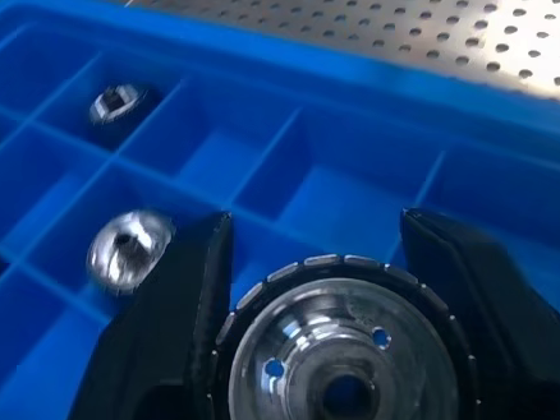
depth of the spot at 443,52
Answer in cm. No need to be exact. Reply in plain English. The spot at 443,52 appears at a camera distance of 26 cm.
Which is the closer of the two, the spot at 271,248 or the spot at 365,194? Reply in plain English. Looking at the spot at 271,248 and the spot at 365,194, the camera sits closer to the spot at 271,248.
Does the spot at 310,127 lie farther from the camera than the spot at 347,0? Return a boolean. False
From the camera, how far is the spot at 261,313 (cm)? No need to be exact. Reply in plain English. Measured from the camera, the spot at 261,313 is 8 cm away.
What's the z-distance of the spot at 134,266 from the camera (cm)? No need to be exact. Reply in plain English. In this image, the depth of the spot at 134,266 is roughly 18 cm.
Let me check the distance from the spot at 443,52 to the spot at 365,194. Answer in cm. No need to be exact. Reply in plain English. The distance from the spot at 443,52 to the spot at 365,194 is 11 cm.
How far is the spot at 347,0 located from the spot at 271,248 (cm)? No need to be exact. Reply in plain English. The spot at 271,248 lies at a distance from the spot at 347,0 of about 19 cm.
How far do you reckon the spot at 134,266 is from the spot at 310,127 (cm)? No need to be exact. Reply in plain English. Going straight from the spot at 134,266 to the spot at 310,127 covers 8 cm.
